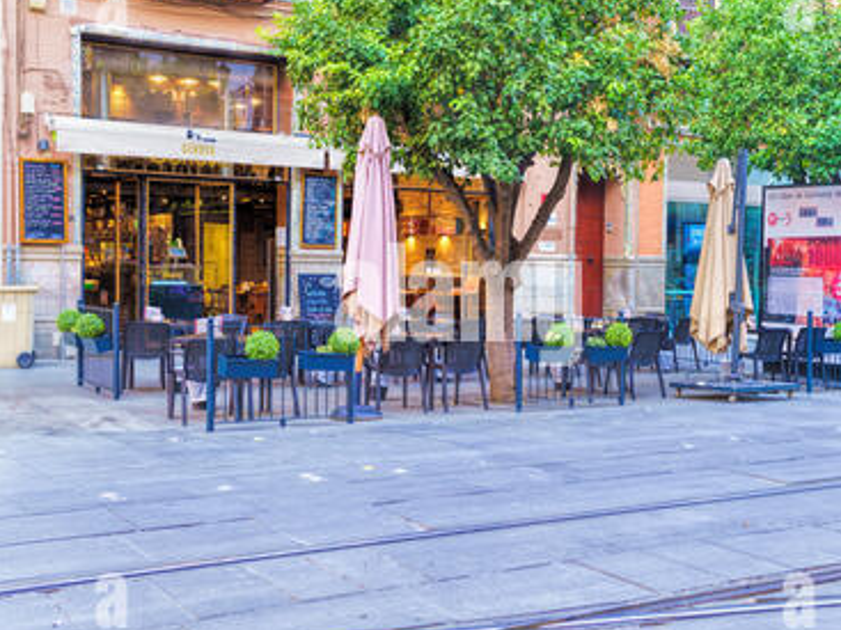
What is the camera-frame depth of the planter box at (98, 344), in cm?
1382.8
